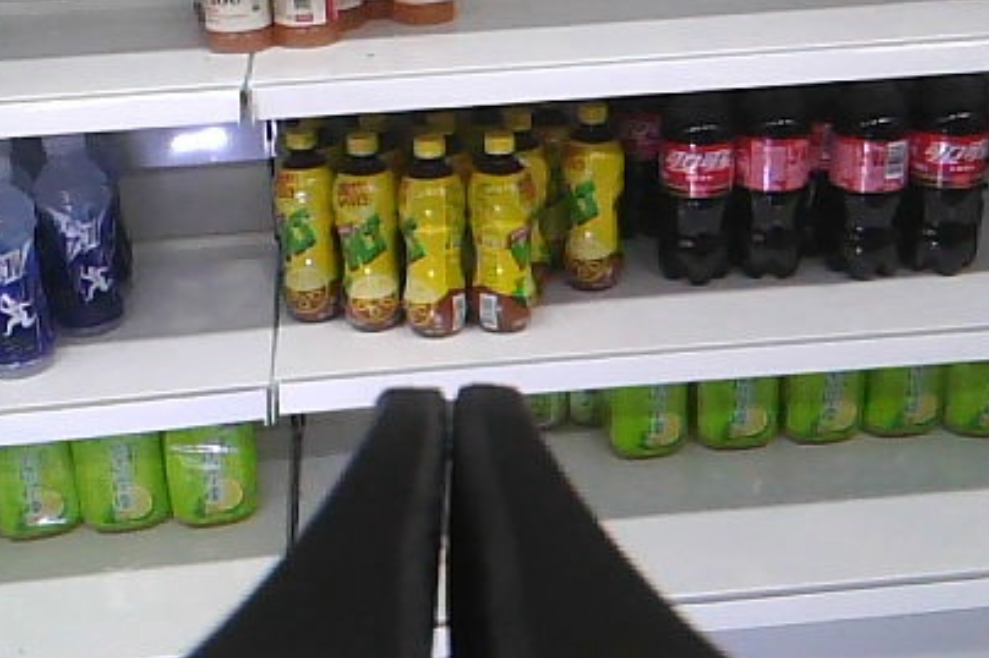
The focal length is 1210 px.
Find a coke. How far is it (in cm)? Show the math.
Position in the image: (951, 118)
Endpoints: (911, 171), (984, 178)
Apparent size = √((984 - 911)² + (178 - 171)²) = 73 px
Actual size ≈ 7.5 cm
Depth = focal length · actual size / apparent size = 1210 · 7.5 / 73 = 124.3 cm
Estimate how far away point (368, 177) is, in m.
1.19
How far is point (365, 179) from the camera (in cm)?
119.1
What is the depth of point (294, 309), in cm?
127.4
